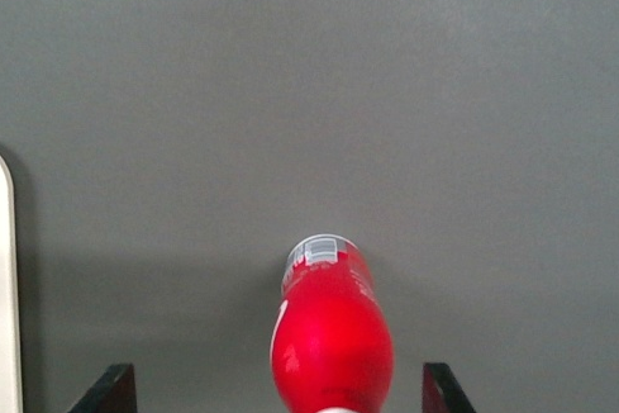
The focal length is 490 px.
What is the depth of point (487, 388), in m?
0.314
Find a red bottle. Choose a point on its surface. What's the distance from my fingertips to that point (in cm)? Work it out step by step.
Where the fingertips would meet: at (273, 372), depth ≈ 15.5 cm
Red bottle: at (331, 343), depth ≈ 17.1 cm
Forward = object depth − fingertip depth = 17.1 − 15.5 = 1.6 cm
Right of the fingertips ≈ 1.9 cm
Down from the fingertips ≈ -0.4 cm
Straight-line distance = √(forward² + right² + down²) = √(1.6² + 1.9² + (-0.4)²) = 2.5 cm
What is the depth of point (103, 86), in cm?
28.0
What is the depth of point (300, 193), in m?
0.292
